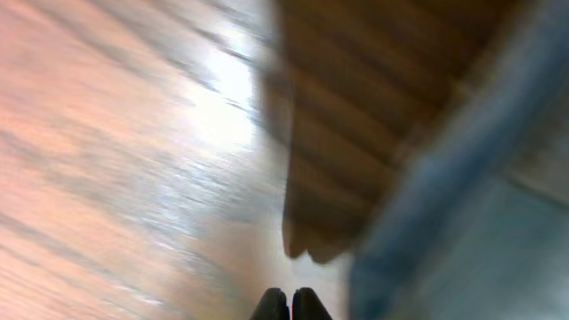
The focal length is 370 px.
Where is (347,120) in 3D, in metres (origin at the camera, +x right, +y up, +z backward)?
(0.013, 0.008, -0.078)

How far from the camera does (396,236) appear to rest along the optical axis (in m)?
0.088

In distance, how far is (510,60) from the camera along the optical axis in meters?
0.064

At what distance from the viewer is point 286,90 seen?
7.7cm

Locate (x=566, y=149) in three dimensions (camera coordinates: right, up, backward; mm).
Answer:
(52, 2, -68)

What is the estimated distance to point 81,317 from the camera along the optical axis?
0.139 m

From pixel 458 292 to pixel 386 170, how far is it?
0.132 feet

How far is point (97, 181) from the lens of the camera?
0.100 meters

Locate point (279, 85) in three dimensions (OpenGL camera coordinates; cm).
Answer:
(-0.1, 1.5, -7.6)

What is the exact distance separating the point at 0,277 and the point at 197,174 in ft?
0.330

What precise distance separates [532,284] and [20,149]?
13.3 cm

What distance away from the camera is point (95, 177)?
9.9cm

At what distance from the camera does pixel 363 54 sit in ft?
0.230

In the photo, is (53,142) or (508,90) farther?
(53,142)

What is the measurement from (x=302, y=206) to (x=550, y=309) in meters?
0.066

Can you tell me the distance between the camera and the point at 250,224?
0.098m

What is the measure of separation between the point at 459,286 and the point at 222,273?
0.216 feet

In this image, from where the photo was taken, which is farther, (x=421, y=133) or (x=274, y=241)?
(x=274, y=241)

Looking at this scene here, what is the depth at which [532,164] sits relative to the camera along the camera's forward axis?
0.071 metres
